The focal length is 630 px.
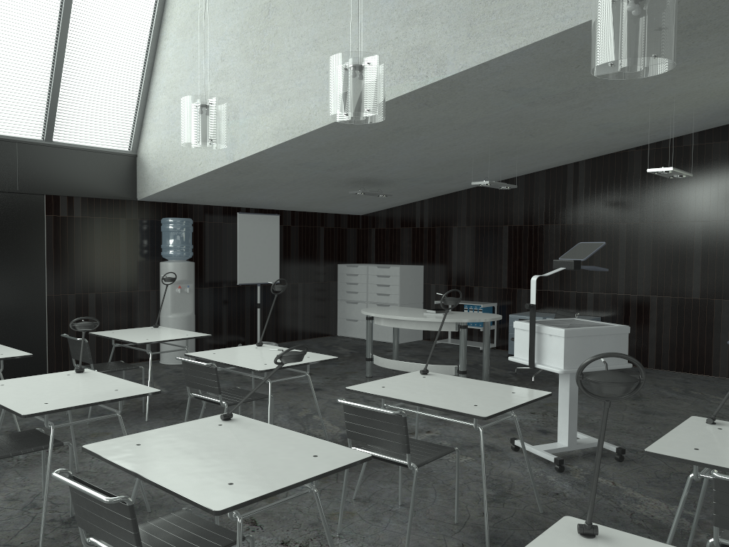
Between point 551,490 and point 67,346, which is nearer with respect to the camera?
point 551,490

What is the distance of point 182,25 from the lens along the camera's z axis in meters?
6.98

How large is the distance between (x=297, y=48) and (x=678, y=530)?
474 cm

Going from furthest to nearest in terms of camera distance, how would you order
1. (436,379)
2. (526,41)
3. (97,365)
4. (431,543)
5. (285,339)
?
(285,339) → (97,365) → (526,41) → (436,379) → (431,543)

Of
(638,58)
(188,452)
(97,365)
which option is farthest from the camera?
(97,365)

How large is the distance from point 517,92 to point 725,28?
4.94 ft

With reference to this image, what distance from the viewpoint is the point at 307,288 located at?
9.79m

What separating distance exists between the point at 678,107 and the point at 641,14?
390 cm

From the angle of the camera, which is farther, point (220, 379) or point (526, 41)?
point (220, 379)

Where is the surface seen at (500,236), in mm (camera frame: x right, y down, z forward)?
(1918, -516, 8883)

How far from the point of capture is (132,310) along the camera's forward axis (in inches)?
302

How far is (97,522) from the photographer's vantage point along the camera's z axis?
204 cm

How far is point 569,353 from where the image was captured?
4001 millimetres

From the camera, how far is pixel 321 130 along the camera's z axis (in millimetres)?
5626

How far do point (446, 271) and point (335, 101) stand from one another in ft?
19.4

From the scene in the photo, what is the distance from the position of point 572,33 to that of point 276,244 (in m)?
5.43

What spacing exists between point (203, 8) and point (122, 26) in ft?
3.36

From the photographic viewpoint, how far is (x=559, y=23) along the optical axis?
13.4 ft

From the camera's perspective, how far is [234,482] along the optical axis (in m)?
2.09

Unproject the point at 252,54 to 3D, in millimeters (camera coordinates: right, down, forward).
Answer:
(-1096, -2139, 6169)

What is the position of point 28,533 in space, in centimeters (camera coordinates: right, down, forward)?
(-169, 130, 316)

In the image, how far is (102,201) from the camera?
734 centimetres

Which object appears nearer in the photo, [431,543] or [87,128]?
[431,543]
